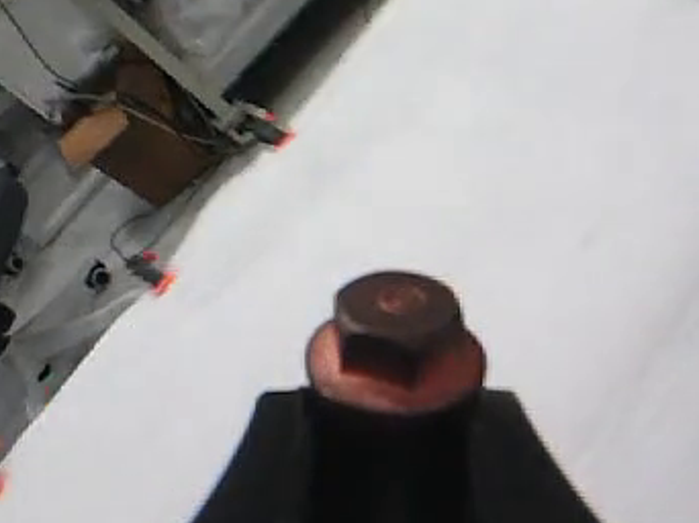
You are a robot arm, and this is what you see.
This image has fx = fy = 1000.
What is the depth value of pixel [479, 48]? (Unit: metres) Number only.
0.535
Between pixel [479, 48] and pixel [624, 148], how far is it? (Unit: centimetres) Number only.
14.3
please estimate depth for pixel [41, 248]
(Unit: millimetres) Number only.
3006
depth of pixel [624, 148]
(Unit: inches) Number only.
16.4
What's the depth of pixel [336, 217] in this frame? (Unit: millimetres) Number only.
542
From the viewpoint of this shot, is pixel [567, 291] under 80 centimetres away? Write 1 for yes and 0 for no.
1
